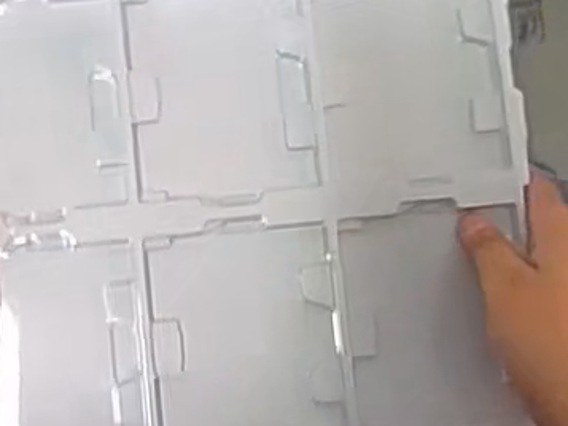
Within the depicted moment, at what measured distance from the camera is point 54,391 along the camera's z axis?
453mm

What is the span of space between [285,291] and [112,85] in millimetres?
144

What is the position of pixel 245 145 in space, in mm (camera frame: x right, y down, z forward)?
(-22, -37, 486)

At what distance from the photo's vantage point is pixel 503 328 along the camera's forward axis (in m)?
0.430

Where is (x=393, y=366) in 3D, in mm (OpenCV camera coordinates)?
(56, 80, 476)

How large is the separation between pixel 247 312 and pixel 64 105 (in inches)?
5.82

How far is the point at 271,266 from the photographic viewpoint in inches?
18.68

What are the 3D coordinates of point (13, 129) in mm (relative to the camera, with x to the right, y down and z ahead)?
(-146, -45, 473)

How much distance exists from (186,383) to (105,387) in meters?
0.042

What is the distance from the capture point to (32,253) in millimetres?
453

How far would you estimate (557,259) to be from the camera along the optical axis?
44.3 cm

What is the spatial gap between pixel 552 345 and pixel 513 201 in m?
0.098

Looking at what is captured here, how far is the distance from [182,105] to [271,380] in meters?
0.154

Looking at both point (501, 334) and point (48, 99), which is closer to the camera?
point (501, 334)

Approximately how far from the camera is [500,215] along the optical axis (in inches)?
19.33

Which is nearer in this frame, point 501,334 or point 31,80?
point 501,334

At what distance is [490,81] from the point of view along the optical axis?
1.634 ft

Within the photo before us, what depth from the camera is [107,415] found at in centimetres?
45.7

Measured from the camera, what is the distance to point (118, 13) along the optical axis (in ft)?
1.566

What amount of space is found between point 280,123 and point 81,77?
0.361 ft
